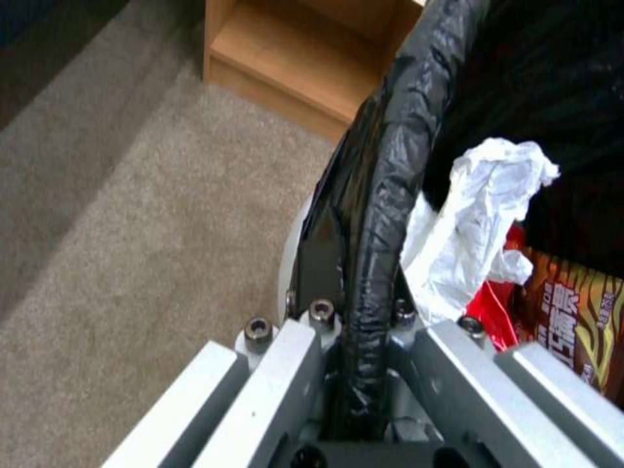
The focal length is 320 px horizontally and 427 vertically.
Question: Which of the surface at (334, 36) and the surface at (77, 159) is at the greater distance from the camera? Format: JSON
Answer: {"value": "surface at (334, 36)"}

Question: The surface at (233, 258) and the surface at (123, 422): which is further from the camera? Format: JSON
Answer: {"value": "surface at (233, 258)"}

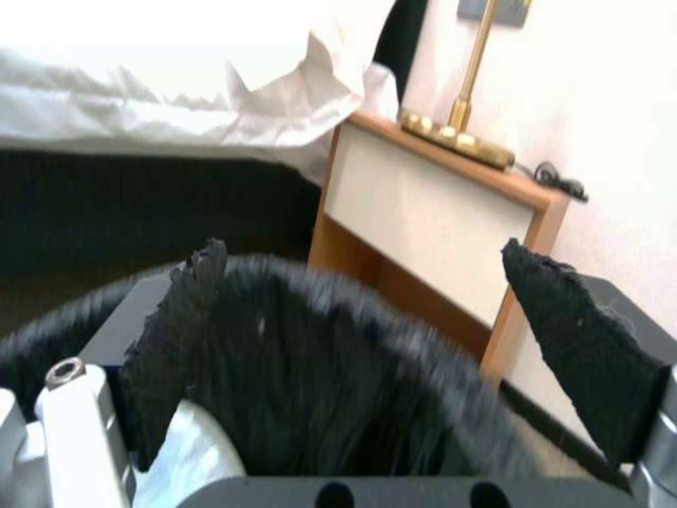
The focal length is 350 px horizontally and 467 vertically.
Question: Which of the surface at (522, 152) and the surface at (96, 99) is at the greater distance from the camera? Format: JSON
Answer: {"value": "surface at (522, 152)"}

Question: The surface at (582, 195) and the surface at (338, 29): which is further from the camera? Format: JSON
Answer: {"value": "surface at (582, 195)"}

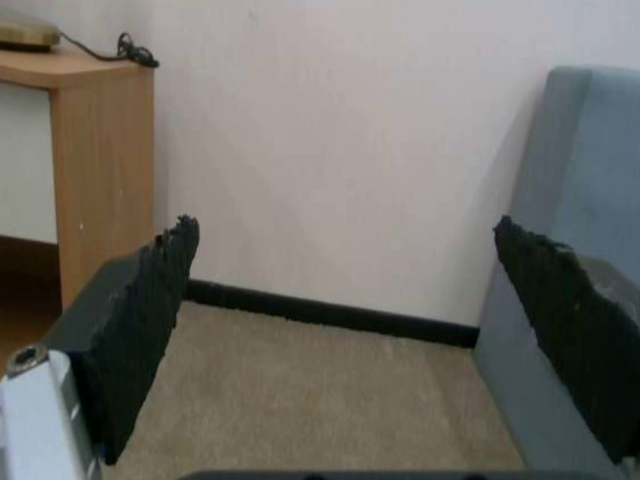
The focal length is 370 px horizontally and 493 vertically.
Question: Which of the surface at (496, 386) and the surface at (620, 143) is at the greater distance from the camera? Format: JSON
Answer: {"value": "surface at (496, 386)"}

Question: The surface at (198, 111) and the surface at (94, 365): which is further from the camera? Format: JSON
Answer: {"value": "surface at (198, 111)"}

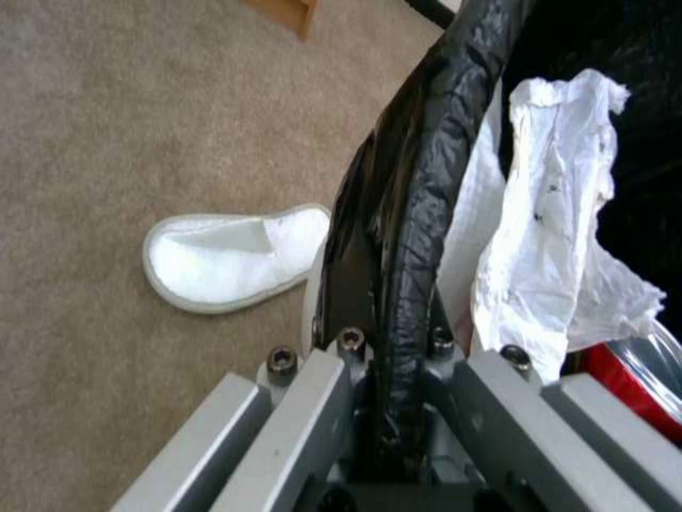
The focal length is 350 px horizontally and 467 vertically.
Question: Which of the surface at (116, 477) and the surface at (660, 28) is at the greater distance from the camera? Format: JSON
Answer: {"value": "surface at (116, 477)"}

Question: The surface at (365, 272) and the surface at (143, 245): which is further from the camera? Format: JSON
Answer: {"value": "surface at (143, 245)"}

